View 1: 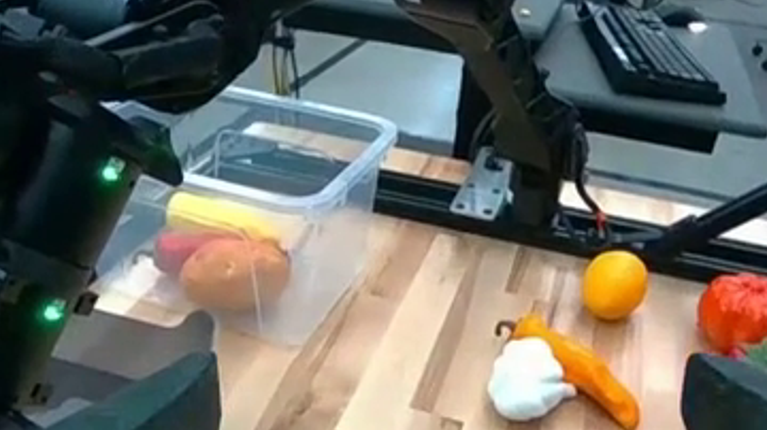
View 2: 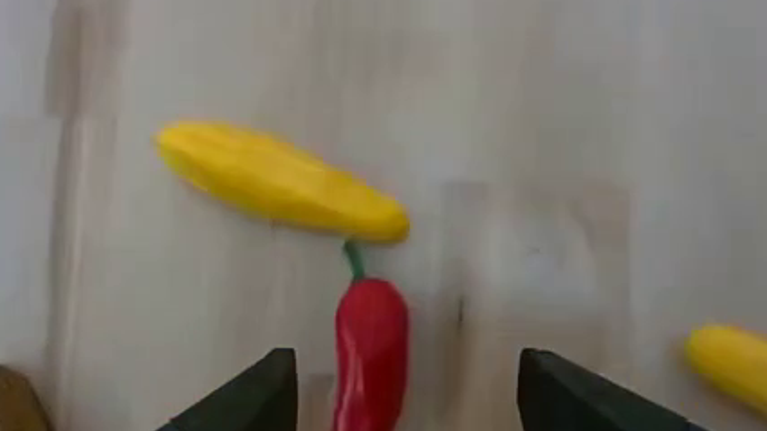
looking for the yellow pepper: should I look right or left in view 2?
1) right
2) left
2
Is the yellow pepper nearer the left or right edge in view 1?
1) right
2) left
1
